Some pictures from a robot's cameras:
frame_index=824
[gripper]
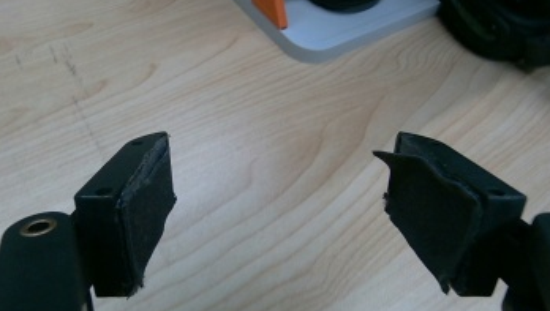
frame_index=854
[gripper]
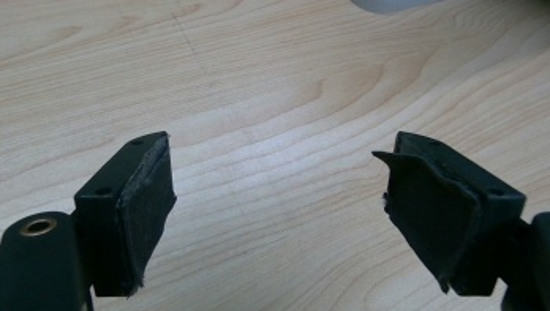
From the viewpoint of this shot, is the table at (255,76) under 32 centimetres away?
Yes.

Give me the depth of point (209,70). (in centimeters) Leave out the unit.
21.8

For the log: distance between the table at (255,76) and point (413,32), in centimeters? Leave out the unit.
14.0

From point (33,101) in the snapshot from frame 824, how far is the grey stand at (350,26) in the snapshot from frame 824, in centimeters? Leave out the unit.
22.2

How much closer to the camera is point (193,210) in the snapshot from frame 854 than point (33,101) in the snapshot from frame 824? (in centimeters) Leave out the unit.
2.8

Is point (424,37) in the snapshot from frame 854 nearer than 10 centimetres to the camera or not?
No.

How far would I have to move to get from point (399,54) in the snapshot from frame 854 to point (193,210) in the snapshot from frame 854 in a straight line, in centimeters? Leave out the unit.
18.9

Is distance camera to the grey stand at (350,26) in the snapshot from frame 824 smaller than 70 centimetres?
Yes.

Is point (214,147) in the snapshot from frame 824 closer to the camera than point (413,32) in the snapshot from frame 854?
Yes.

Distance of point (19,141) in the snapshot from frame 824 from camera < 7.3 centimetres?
No.

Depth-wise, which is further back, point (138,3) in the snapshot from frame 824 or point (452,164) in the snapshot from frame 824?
point (138,3) in the snapshot from frame 824

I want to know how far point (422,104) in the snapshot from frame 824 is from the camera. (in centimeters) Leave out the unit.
24.4

